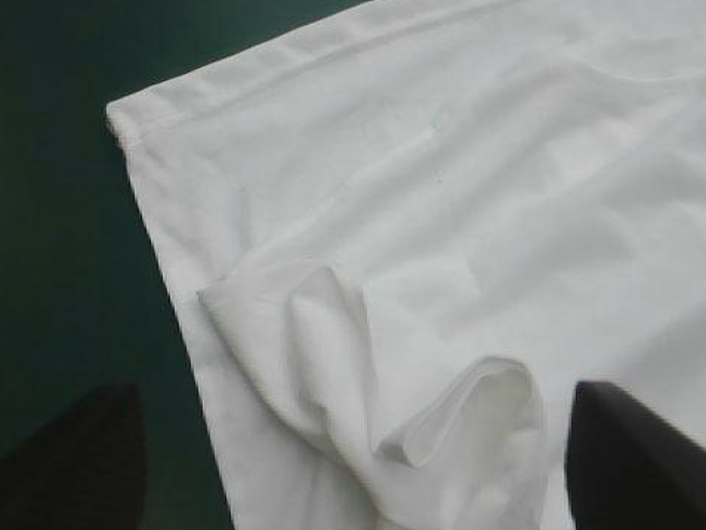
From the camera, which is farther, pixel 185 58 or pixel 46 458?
pixel 185 58

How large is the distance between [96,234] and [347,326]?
4.97 inches

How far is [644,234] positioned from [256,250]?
0.18 meters

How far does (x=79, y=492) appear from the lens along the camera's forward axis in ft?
0.32

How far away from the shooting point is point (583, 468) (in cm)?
11.3

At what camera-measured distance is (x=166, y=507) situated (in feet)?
1.06

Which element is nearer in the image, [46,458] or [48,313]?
[46,458]

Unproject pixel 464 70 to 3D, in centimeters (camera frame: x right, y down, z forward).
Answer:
(5.4, -9.4, 35.1)

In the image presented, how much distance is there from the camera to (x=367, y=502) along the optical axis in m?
0.31

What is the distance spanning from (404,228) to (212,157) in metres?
0.10

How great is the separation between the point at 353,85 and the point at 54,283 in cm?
16.8

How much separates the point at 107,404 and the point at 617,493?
7.2 cm

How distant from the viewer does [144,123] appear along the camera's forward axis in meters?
0.35

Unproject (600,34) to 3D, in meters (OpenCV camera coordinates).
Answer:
(0.120, -0.112, 0.353)

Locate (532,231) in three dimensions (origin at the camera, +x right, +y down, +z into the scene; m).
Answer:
(0.083, -0.016, 0.340)

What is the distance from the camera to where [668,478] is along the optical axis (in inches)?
3.45

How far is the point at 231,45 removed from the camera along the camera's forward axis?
1.174 feet

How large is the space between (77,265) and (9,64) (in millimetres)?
110

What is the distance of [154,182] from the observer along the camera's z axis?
34.5 centimetres

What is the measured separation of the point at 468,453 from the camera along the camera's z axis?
0.31 meters

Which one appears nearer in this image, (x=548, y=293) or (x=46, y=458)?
(x=46, y=458)
